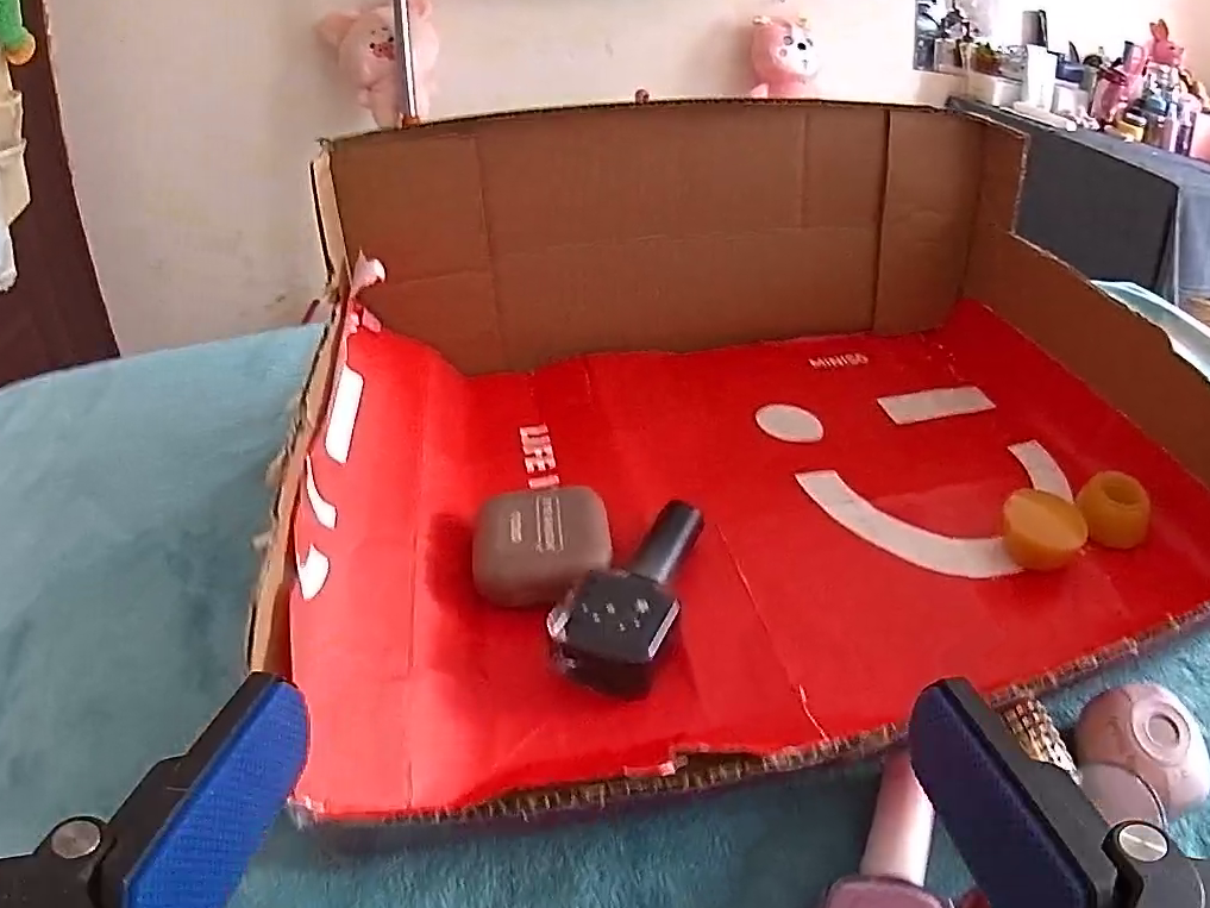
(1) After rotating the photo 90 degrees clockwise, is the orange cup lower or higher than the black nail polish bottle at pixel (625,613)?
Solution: lower
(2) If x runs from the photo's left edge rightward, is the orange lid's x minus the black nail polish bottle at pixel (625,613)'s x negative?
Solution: no
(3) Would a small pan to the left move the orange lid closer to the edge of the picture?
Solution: yes
